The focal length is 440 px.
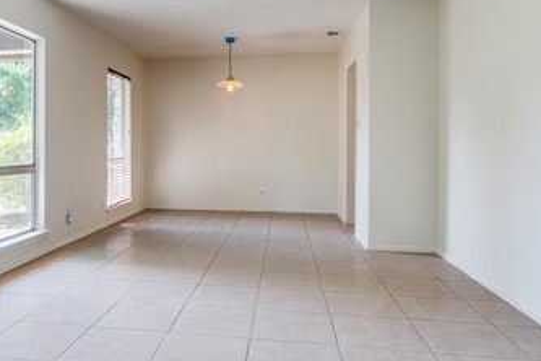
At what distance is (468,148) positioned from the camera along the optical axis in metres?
4.24

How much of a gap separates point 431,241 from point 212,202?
151 inches

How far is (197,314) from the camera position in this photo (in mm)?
3025

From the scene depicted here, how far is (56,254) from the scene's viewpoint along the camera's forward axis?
14.3 feet

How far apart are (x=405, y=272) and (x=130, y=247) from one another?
2.78m

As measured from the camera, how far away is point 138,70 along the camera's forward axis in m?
7.17

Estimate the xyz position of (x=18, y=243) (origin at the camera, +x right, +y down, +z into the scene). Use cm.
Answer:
(-237, 59, 385)

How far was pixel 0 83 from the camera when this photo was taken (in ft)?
12.0

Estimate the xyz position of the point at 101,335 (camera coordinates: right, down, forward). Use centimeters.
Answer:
(-102, 93, 259)

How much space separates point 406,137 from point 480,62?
1.19m

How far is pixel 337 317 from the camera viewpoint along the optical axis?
10.3 feet

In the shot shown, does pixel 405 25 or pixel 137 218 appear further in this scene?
pixel 137 218

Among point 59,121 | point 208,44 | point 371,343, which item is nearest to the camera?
point 371,343

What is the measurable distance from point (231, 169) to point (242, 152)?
1.23ft

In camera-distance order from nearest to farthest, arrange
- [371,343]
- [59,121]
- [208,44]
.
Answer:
[371,343], [59,121], [208,44]

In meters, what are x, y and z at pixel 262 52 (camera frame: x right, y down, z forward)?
(-0.17, -2.16, 7.29)

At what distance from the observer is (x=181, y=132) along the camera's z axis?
764 centimetres

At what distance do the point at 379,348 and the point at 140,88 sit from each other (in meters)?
5.95

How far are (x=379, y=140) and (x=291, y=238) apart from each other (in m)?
1.64

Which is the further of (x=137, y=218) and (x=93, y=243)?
(x=137, y=218)

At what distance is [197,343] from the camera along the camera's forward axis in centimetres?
259

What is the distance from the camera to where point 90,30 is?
523 cm

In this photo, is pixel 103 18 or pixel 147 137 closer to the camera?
pixel 103 18
